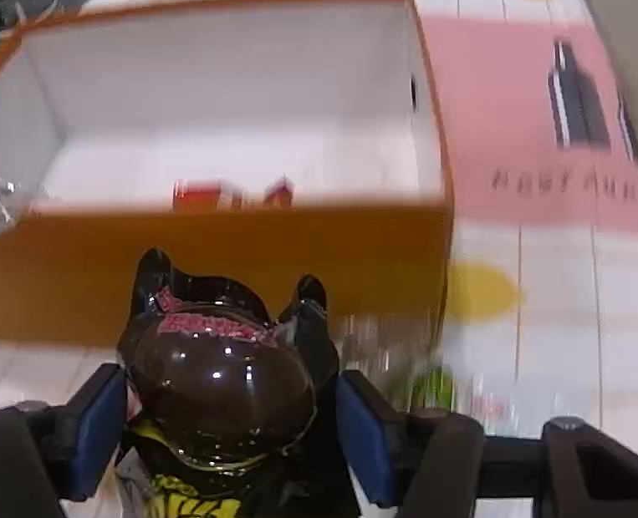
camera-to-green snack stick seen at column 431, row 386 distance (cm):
29.9
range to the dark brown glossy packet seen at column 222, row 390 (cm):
12.4
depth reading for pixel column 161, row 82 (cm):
45.2
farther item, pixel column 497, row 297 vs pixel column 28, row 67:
pixel column 28, row 67
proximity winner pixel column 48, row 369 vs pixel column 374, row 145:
pixel column 48, row 369
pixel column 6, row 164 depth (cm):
40.9
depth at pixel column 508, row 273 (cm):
36.9
